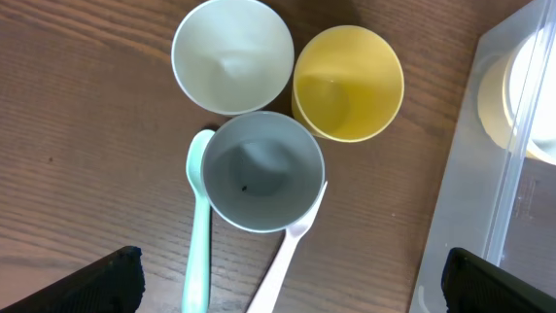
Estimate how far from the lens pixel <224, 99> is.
11.0 inches.
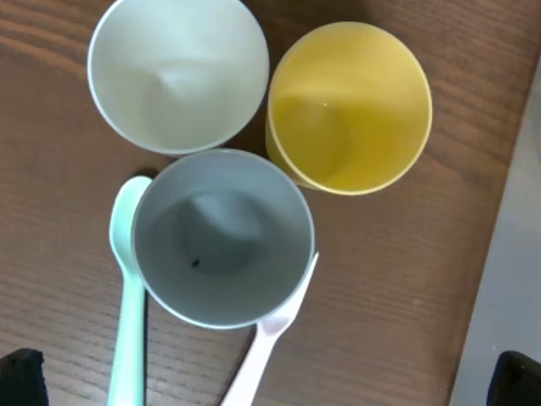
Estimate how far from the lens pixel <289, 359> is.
11.1 inches.
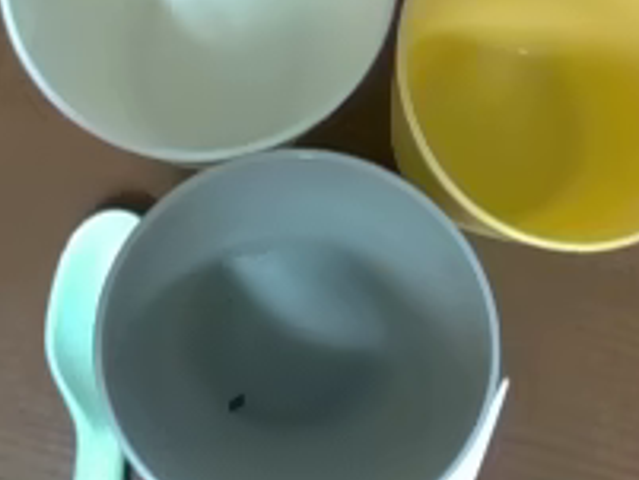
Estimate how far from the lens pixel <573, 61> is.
11.1 inches.
